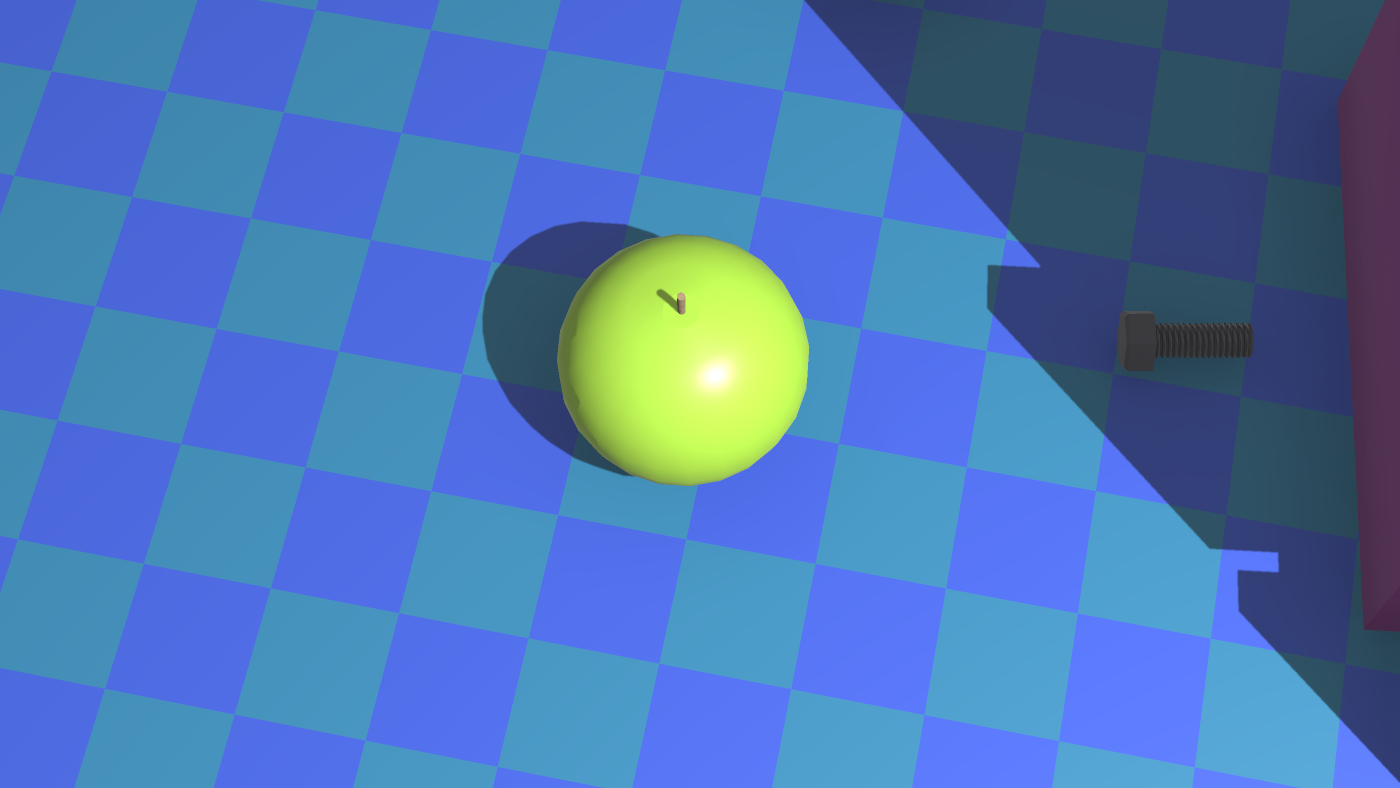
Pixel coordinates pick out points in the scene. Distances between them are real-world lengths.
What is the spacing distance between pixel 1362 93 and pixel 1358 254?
2.14 inches

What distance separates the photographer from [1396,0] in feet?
2.477

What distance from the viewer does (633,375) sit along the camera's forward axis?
2.354 ft

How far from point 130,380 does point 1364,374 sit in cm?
40.4

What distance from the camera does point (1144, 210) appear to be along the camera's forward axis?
0.813m

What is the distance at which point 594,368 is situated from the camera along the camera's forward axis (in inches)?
28.52

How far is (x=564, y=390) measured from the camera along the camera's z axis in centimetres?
74.2

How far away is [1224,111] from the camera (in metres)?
0.828

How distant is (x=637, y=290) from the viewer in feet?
2.376

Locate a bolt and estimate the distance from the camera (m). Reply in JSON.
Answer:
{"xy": [1177, 340], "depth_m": 0.779}

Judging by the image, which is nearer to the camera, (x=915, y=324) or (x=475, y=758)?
(x=475, y=758)

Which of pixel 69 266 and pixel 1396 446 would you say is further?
pixel 69 266

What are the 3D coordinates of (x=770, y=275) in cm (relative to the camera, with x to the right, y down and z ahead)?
(2.2, -3.7, 74.1)

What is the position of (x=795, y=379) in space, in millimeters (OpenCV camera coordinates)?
(29, -4, 735)

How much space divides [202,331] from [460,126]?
11.4 centimetres

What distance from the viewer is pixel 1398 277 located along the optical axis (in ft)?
2.410

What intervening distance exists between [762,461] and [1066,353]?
0.355ft
